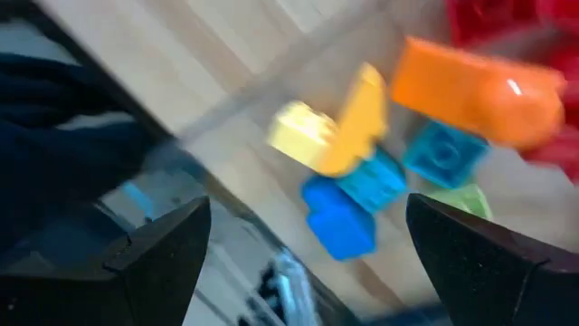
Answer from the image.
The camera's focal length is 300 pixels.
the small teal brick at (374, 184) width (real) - 0.03 m.
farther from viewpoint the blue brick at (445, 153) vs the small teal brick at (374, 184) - The small teal brick.
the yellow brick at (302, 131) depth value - 0.18 m.
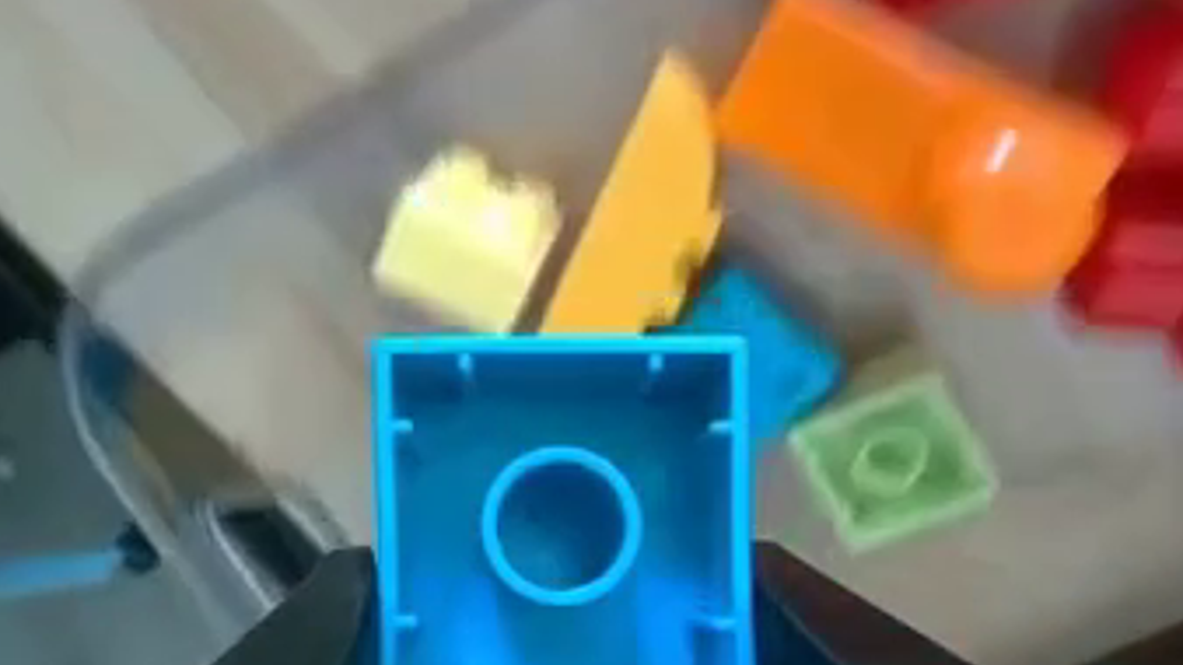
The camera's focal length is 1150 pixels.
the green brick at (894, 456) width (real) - 0.03 m.
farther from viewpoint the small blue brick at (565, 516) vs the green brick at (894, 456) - The green brick.
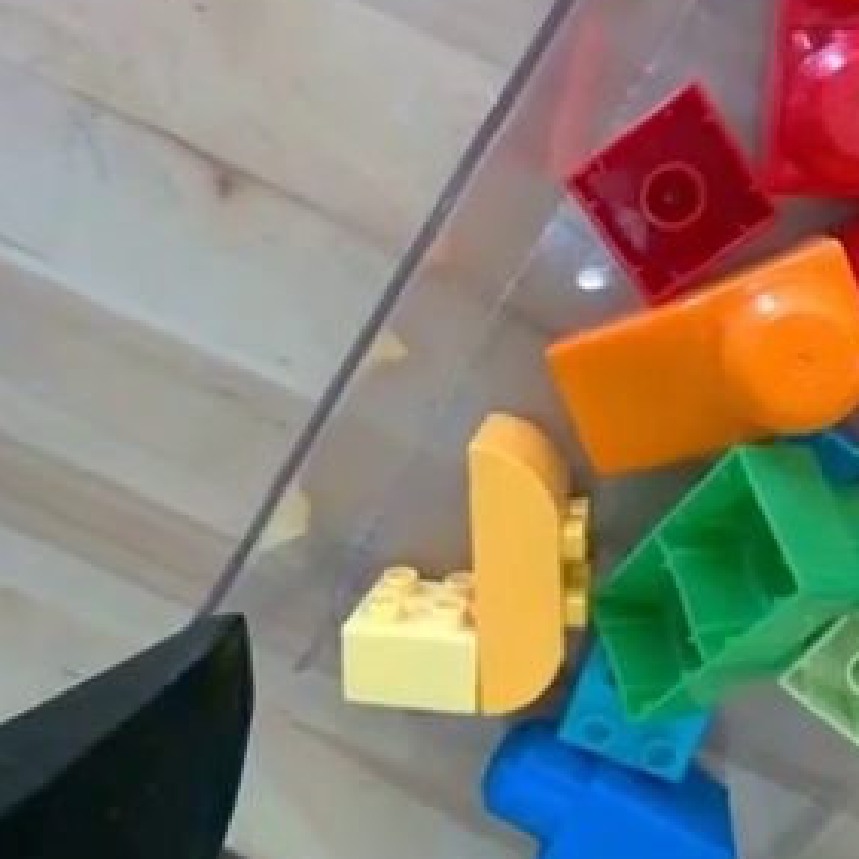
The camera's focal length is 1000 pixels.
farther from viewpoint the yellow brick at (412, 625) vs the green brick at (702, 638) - The yellow brick.
